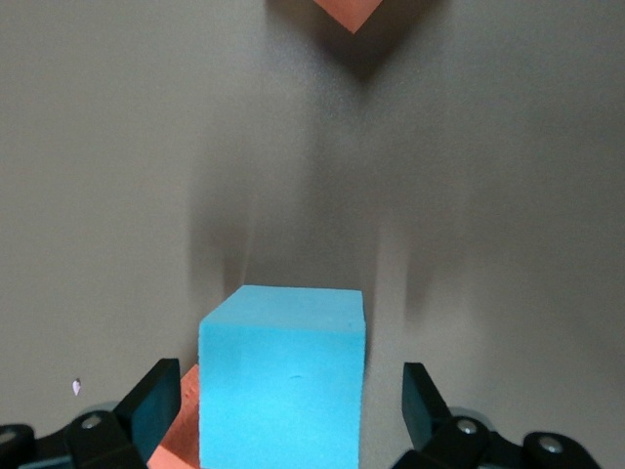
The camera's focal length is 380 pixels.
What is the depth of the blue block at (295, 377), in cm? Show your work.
Physical span ≈ 6.1 cm
Opposite edges: (199, 377), (362, 377)
Apparent span = 362 − 199 = 163 px
Depth = focal length × physical span ÷ apparent span = 380 × 6.1 ÷ 163 = 14.2 cm
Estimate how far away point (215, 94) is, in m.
0.188
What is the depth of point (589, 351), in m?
0.183
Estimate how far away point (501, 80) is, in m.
0.174
